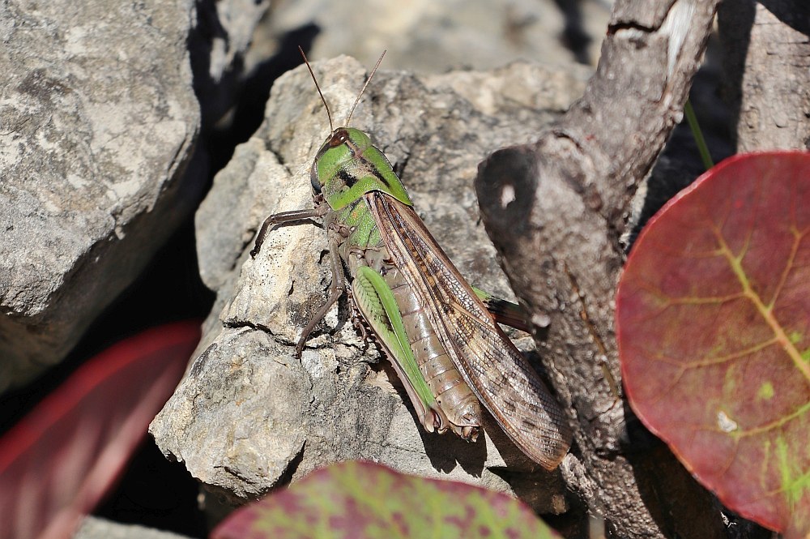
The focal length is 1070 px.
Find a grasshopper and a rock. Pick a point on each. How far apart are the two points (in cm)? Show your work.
Grasshopper: at (422, 300), depth ≈ 14.8 cm
Rock: at (290, 280), depth ≈ 14.9 cm
Gap across the image ≈ 1.9 cm
Depth gap = 14.9 - 14.8 = 0.1 cm
Straight-line distance = √(gap across the image² + depth gap²) = √(1.9² + 0.1²) = 1.9 cm
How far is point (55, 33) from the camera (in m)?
0.151
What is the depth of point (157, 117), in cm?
15.3
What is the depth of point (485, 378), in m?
0.139
